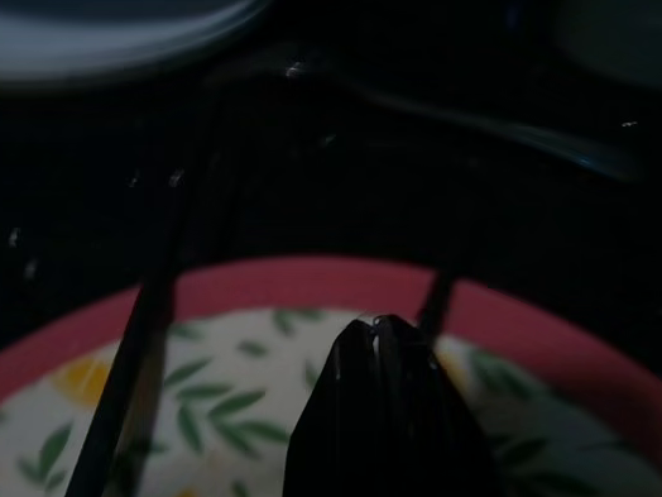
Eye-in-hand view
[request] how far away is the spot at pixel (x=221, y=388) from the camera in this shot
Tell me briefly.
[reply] 12.1 cm.
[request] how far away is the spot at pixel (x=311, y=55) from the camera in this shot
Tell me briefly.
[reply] 21.9 cm.
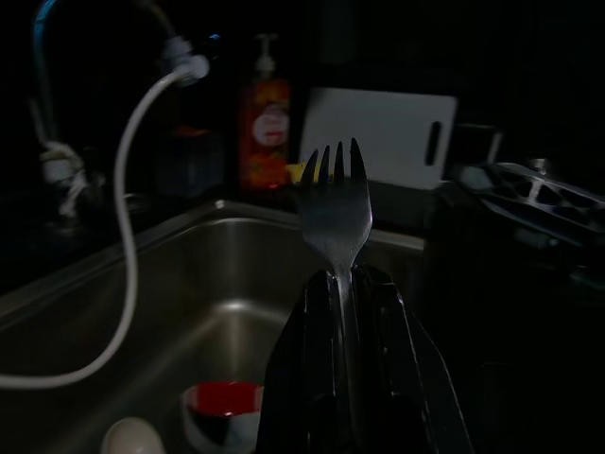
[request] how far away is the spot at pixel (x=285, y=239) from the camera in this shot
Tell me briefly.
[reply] 64.4 cm.
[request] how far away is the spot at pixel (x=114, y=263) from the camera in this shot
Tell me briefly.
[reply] 48.3 cm.
